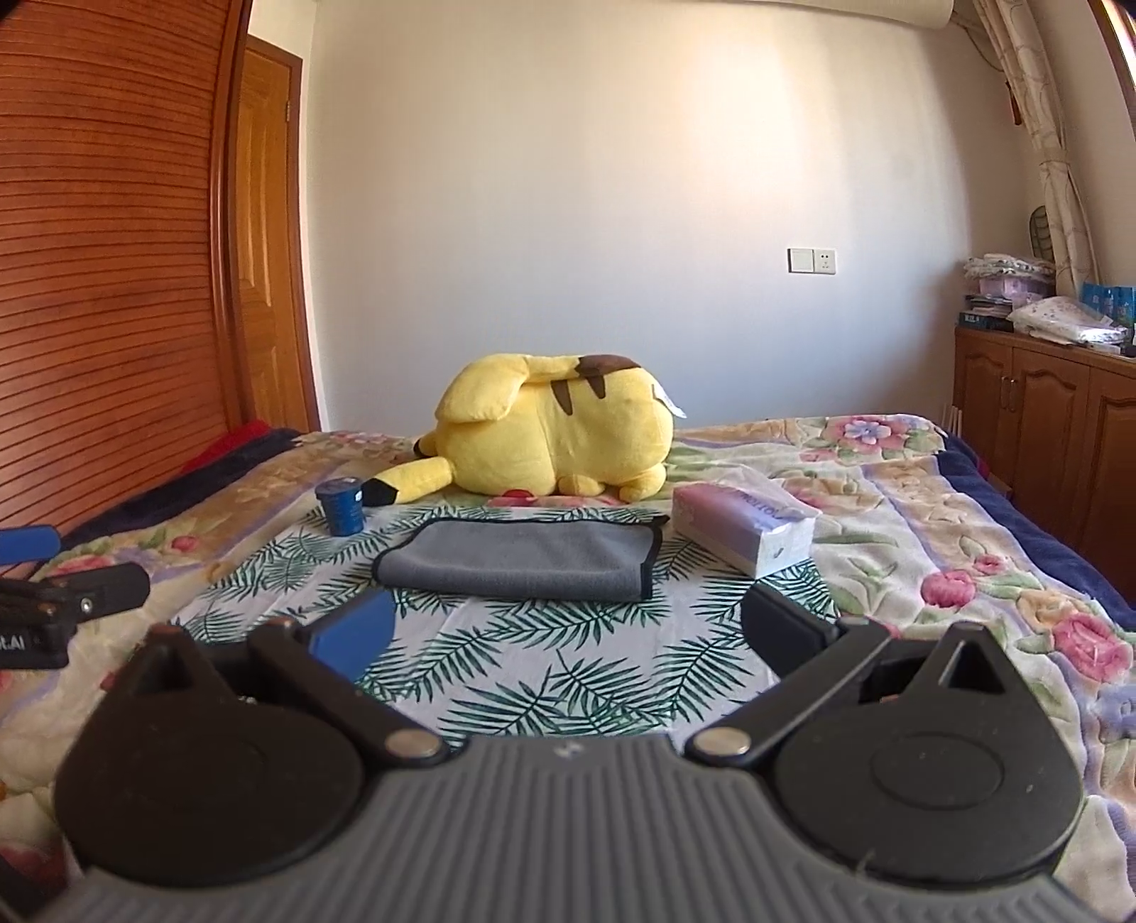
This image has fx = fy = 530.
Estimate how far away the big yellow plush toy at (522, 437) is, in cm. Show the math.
Real span: about 21.3 cm
Edge pixels: (521, 355), (523, 489)
Span in the image = sqrt((523 - 521)^2 + (489 - 355)^2) = 134 px
Depth = focal length * real span / span in the image = 530 * 21.3 / 134 = 84.2 cm
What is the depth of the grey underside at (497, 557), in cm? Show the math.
Real span: about 27.4 cm
Edge pixels: (383, 554), (643, 562)
Span in the image = sqrt((643 - 383)^2 + (562 - 554)^2) = 260 px
Depth = focal length * real span / span in the image = 530 * 27.4 / 260 = 55.9 cm
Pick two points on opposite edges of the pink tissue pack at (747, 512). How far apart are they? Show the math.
Real span: about 9.9 cm
Edge pixels: (719, 558), (768, 479)
Span in the image = sqrt((768 - 719)^2 + (558 - 479)^2) = 93 px
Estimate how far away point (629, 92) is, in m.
1.469
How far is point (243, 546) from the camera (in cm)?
63.8
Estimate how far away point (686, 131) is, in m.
1.485
